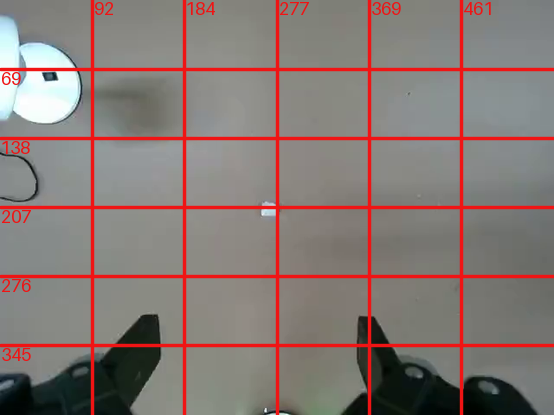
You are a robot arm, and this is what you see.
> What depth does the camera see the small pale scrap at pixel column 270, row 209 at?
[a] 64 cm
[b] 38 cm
[a]
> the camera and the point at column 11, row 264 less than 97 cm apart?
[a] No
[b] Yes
[b]
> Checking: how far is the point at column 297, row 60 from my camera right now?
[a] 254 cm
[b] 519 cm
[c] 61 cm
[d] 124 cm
[c]
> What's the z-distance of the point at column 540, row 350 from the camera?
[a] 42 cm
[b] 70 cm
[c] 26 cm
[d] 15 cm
[b]
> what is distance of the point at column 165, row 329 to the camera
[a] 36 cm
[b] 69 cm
[b]
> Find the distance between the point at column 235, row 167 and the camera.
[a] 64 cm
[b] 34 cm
[a]
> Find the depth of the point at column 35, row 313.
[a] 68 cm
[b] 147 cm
[a]
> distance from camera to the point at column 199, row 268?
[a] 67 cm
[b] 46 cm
[a]
